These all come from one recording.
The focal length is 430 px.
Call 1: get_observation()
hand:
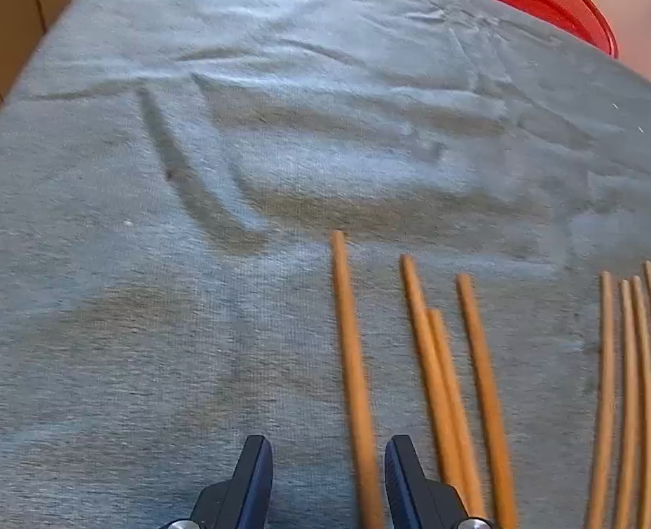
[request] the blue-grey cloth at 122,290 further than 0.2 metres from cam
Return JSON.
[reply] {"value": false}
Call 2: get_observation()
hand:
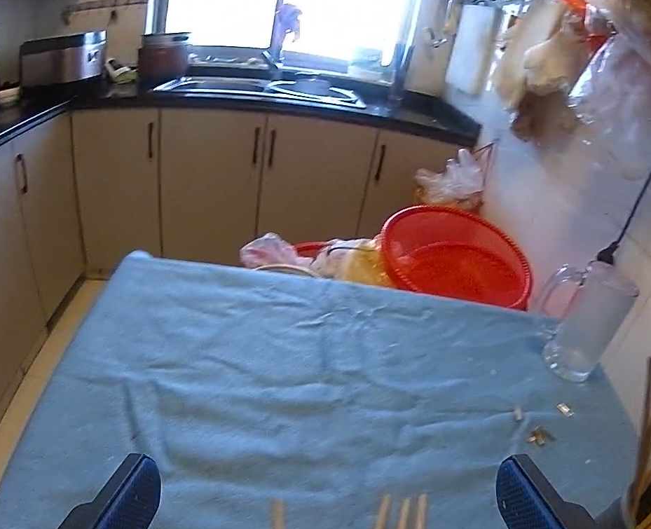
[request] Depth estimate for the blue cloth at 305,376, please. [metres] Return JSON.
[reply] {"value_m": 0.434}
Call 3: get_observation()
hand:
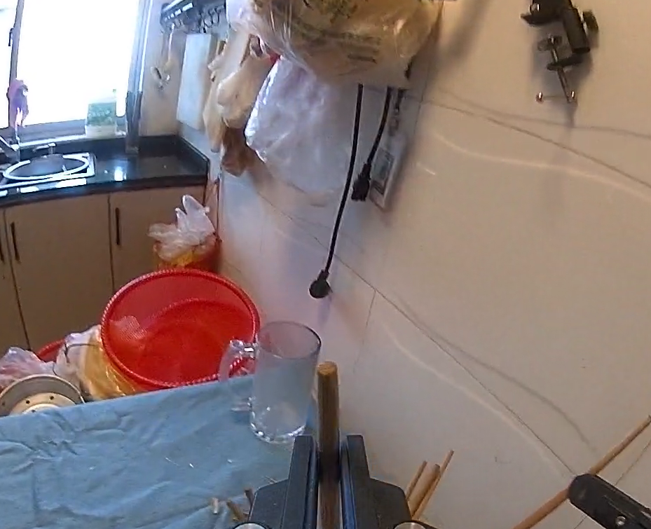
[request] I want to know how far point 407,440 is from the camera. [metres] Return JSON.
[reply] {"value_m": 0.621}
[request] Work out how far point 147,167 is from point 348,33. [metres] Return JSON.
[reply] {"value_m": 1.170}
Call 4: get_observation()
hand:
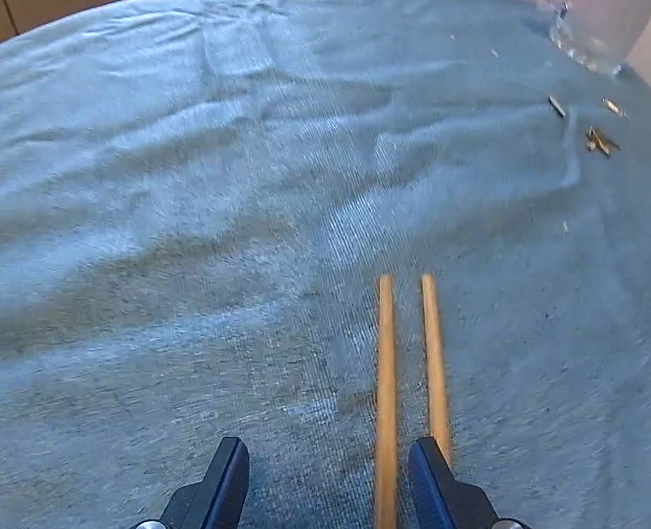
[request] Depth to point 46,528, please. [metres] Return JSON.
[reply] {"value_m": 0.106}
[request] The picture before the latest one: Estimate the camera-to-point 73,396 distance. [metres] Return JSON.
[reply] {"value_m": 0.775}
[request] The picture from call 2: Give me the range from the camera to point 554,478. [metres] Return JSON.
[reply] {"value_m": 0.360}
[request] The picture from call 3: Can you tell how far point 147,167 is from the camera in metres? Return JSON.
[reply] {"value_m": 1.430}
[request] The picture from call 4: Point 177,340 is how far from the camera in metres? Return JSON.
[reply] {"value_m": 0.148}
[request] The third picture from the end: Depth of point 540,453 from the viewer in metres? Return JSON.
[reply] {"value_m": 0.386}
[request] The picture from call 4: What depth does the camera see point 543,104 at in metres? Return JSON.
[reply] {"value_m": 0.257}
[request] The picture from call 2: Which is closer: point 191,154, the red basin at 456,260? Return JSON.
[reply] {"value": "red basin at 456,260"}
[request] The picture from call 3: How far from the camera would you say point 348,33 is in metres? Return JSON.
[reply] {"value_m": 0.466}
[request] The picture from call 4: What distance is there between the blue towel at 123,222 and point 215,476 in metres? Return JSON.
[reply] {"value_m": 0.124}
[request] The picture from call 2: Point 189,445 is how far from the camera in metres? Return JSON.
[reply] {"value_m": 0.335}
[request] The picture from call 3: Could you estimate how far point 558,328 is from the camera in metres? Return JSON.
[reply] {"value_m": 0.401}
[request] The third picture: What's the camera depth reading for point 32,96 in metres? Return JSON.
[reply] {"value_m": 1.451}
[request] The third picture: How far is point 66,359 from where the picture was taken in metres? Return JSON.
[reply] {"value_m": 0.807}
